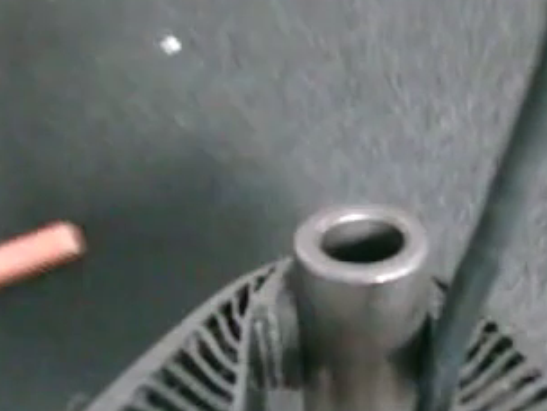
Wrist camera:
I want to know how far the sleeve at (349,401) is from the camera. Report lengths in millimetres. 117 millimetres.
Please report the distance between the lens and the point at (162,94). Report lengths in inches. 8.5 inches.
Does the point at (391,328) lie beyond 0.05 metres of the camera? Yes.
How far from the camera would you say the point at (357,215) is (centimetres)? 11.4 centimetres.
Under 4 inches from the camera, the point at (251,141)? No.
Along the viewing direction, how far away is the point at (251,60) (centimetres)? 21.2 centimetres.
